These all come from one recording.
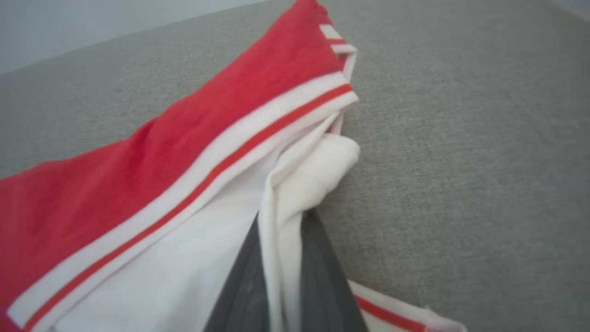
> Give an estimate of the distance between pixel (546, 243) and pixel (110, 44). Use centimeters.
36.3
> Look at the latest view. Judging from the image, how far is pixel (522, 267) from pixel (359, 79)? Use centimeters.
12.6
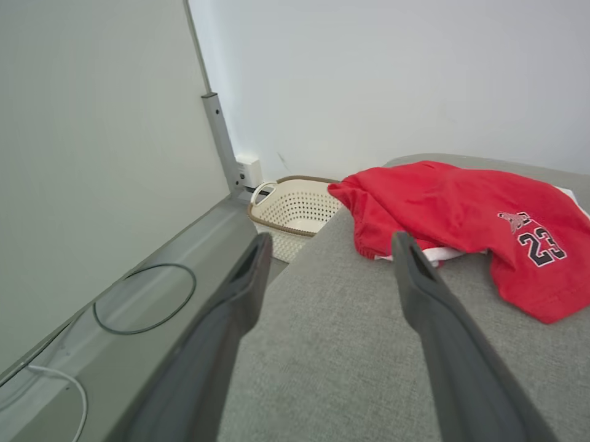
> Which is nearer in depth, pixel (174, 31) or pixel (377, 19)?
pixel (377, 19)
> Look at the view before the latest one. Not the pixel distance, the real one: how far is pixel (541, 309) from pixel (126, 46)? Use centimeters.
34.0
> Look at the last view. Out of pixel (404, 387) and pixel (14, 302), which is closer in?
pixel (404, 387)
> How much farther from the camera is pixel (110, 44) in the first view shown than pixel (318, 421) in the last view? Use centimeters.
4.9
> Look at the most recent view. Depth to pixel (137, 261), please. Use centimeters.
69.0
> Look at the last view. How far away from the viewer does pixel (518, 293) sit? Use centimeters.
19.1
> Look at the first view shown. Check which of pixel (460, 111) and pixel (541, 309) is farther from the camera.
pixel (460, 111)
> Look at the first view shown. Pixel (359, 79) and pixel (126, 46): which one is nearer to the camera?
pixel (359, 79)
